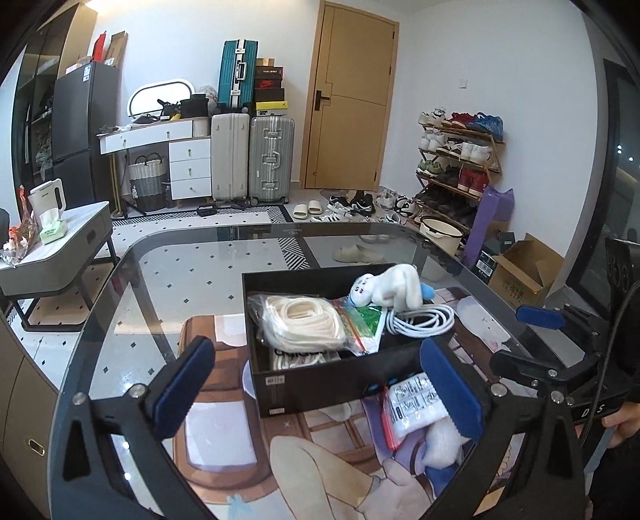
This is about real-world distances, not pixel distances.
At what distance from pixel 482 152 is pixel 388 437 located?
5.382 feet

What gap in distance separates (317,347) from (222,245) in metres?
0.337

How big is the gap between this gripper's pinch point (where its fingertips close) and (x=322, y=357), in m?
0.078

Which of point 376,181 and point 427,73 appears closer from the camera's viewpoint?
point 427,73

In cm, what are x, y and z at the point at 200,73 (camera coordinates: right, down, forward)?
(-105.7, -171.9, 148.7)

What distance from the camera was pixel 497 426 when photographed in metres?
0.044

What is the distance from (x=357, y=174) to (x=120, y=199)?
2.501 metres

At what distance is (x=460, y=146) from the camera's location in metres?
1.321

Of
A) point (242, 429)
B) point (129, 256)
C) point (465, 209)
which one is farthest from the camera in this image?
point (465, 209)

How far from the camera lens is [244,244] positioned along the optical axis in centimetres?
46.8

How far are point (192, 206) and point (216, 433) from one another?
79.91 inches

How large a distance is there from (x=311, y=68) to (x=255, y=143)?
42.02 inches

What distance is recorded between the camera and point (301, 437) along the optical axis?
0.556 ft

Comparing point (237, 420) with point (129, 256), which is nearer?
point (237, 420)

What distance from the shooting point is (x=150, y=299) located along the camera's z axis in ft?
0.954

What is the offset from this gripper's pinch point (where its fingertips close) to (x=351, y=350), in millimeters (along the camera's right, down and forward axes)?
(29, 40, 78)

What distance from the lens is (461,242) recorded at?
1486mm

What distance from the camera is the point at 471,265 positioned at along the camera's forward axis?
4.477ft

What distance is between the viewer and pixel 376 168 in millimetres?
2629

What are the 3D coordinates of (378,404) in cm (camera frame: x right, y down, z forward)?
(5.7, 13.2, 20.4)

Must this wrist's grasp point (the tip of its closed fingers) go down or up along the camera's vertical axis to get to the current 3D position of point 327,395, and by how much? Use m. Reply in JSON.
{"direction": "down", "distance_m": 0.071}

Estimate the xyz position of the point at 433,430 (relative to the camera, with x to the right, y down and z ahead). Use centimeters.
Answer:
(10.0, 14.4, 16.2)

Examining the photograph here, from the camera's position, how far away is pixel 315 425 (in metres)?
0.181

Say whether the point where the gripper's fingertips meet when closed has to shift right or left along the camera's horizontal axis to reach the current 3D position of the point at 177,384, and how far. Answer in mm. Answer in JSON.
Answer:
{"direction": "left", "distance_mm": 50}

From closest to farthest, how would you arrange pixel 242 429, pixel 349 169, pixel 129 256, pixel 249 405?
pixel 242 429 → pixel 249 405 → pixel 129 256 → pixel 349 169

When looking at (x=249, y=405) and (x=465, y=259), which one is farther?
(x=465, y=259)

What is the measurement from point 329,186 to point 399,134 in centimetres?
97.1
